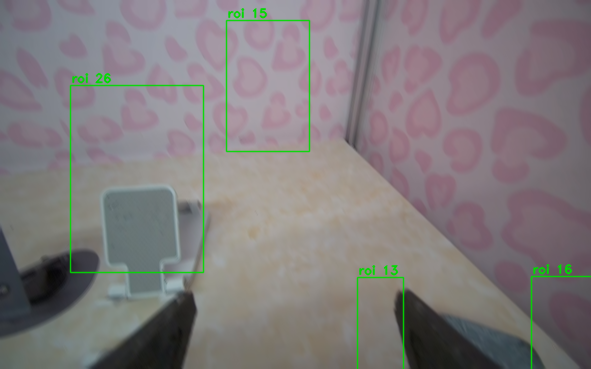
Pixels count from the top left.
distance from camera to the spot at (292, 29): 40.0 cm
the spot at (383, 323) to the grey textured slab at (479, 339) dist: 6.7 cm
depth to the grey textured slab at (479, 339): 14.7 cm
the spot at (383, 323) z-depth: 18.7 cm
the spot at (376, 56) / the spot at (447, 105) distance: 19.5 cm
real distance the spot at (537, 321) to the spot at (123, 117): 69.4 cm
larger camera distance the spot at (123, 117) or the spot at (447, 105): The spot at (123, 117)
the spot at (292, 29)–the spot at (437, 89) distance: 28.1 cm
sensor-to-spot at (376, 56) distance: 43.2 cm
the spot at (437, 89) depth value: 32.0 cm
